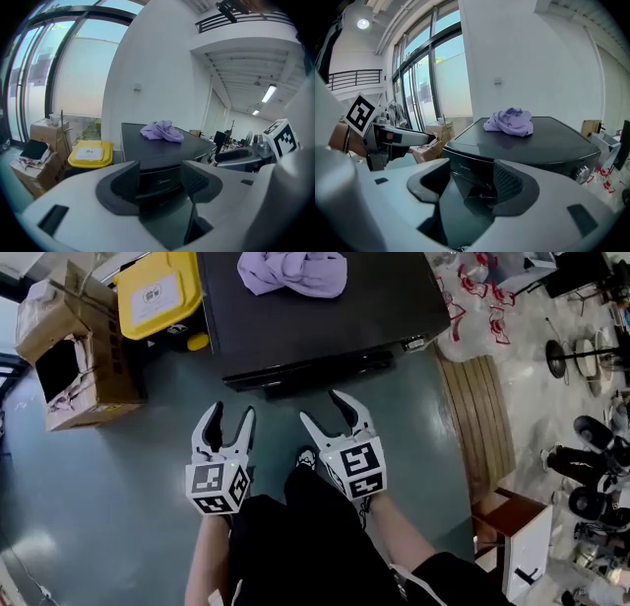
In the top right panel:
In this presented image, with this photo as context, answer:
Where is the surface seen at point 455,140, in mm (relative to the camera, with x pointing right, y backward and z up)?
(-71, -327, -63)

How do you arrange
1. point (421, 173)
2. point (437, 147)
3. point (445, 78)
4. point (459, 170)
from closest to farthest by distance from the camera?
point (421, 173), point (459, 170), point (437, 147), point (445, 78)

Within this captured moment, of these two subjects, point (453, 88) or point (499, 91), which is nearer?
point (499, 91)

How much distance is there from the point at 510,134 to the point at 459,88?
1.26m

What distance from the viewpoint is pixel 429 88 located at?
1.53 metres

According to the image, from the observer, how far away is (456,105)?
1.41 metres

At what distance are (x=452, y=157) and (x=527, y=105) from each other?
0.95 m

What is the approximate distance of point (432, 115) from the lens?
1.77 m

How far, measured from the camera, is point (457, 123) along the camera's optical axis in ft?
5.09

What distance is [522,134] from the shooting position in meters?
0.26

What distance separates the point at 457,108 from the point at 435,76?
0.90 m

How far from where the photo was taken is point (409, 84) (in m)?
1.73

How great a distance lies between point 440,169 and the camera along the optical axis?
8.3 cm

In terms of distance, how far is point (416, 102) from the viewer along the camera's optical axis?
1.80 m

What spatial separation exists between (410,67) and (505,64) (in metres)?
2.61

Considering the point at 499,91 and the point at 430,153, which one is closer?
the point at 499,91

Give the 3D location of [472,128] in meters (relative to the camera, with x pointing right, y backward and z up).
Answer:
(0.003, -0.441, -0.016)

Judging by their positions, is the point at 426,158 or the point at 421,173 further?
the point at 426,158

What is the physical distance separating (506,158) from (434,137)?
1.16 meters

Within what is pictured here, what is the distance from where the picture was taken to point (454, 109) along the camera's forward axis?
1.45 m

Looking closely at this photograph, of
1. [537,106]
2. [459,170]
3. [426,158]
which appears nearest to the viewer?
[459,170]

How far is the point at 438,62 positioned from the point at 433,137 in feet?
5.11

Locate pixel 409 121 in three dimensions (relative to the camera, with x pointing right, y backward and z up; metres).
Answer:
(-2.196, -2.228, 0.150)
